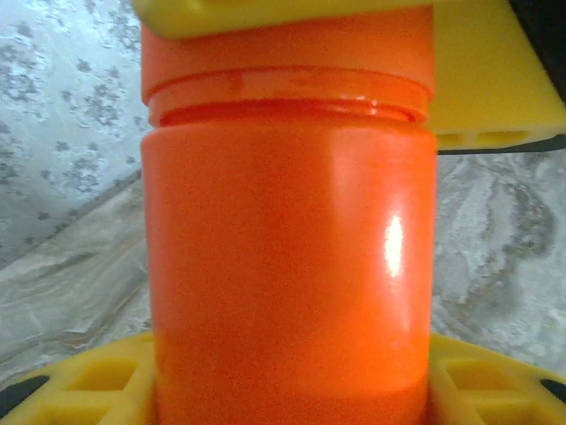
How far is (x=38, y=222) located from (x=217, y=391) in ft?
1.415

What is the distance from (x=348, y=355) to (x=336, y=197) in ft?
0.078

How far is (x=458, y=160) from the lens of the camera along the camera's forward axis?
18.35 inches

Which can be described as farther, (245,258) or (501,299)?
(501,299)

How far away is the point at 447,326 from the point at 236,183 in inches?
13.81

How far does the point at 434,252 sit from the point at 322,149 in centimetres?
37.7

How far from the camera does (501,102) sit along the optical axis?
67 mm

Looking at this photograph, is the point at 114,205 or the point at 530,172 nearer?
the point at 114,205

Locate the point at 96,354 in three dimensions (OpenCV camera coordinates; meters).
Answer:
(-0.039, 0.029, 0.070)

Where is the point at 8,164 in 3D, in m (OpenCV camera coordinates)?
(-0.269, -0.047, 0.331)

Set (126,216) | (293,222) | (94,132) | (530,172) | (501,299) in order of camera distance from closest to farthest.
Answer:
(293,222), (501,299), (94,132), (126,216), (530,172)

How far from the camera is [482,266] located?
374 mm

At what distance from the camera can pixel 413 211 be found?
0.054m

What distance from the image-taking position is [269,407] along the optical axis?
0.170ft

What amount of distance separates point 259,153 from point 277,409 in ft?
0.124

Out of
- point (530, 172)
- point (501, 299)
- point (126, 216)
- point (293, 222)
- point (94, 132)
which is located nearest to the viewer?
point (293, 222)

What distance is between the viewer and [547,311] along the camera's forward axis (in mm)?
345

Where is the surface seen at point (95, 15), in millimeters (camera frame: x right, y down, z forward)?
(-180, -184, 321)

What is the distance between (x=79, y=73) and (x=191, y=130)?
0.367m

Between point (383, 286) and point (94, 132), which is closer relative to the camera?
point (383, 286)

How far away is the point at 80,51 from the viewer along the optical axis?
12.87 inches

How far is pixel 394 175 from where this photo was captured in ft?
0.169

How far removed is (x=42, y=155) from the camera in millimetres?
352
